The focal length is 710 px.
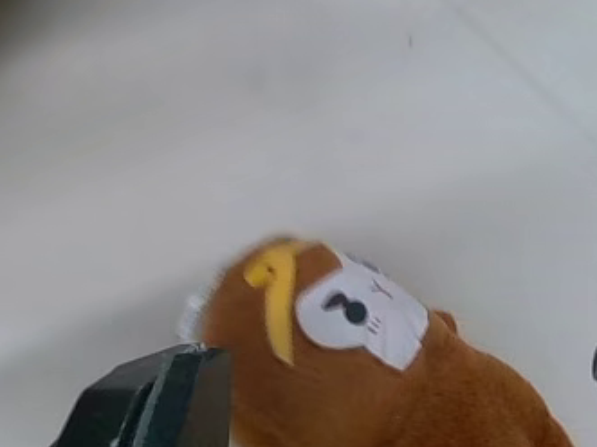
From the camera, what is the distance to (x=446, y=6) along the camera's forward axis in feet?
0.949

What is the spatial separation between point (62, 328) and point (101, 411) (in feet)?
0.352

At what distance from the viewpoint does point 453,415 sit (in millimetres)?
151

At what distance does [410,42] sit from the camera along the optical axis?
27.1 centimetres

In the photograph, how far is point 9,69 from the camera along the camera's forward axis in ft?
0.683

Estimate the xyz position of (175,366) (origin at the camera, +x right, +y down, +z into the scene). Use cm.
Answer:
(-1.4, 1.6, 8.0)

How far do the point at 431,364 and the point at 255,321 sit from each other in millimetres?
41

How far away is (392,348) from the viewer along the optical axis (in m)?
0.153

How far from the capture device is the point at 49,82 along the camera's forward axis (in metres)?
0.210

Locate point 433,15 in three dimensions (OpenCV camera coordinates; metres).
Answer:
(0.053, -0.081, 0.284)

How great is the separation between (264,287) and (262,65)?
10.8 centimetres

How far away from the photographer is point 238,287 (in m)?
0.156

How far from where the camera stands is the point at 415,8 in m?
0.283

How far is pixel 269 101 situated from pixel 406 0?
0.284 feet

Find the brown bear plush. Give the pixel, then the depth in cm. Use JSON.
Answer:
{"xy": [397, 413], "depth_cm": 14.9}
